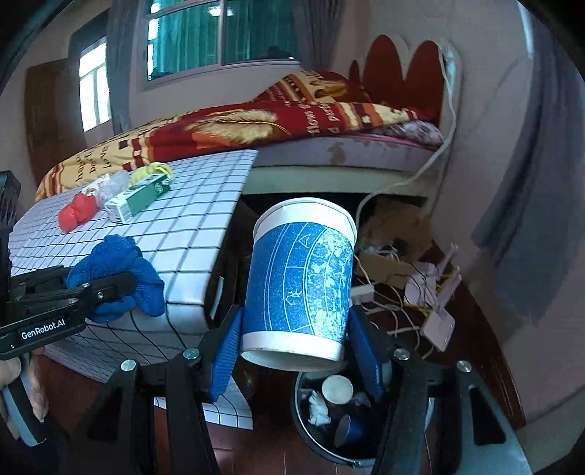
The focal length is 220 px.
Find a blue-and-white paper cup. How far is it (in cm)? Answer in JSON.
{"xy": [302, 278], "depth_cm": 10.0}
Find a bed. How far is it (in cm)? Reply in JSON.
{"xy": [329, 121], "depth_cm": 59.7}
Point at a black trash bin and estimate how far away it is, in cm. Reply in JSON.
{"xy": [311, 435], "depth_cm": 23.3}
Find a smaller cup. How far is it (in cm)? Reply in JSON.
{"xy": [337, 391], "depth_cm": 39.7}
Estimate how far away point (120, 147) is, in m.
0.544
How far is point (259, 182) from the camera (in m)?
0.714
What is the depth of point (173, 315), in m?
0.177
